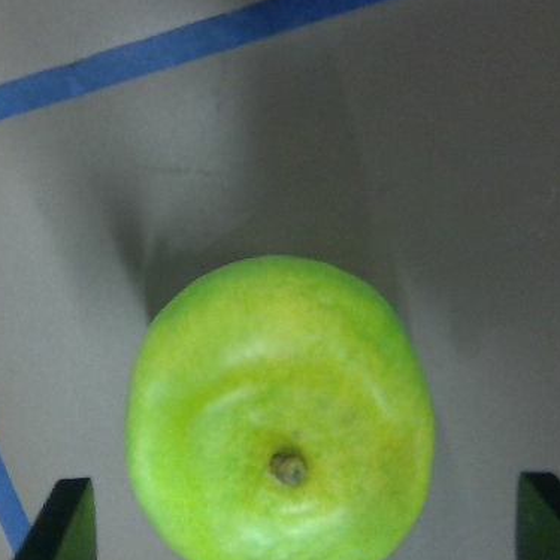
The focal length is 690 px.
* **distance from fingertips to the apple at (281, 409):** 0.022 meters.
